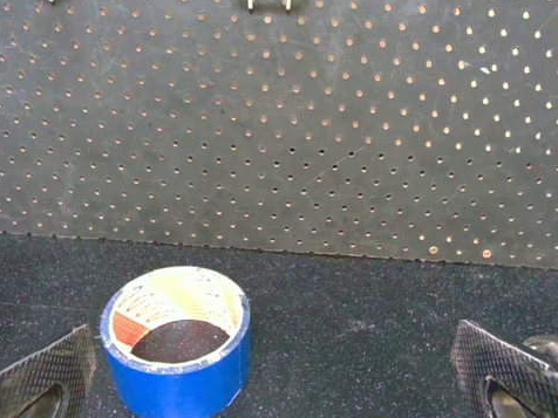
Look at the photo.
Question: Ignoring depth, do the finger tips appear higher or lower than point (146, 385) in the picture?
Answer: The finger tips are higher in the picture.

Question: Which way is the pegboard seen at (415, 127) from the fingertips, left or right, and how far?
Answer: Should be 4.5 in right.

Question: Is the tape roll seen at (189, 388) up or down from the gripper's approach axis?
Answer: It's down.

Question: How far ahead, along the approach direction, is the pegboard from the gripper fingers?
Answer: I'd say 9.7 in.

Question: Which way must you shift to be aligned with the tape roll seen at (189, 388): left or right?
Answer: It's left for the tape roll.

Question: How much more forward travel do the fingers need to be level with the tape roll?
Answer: I'd say 2.6 in.

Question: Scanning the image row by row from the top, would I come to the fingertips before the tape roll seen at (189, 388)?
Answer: Yes.

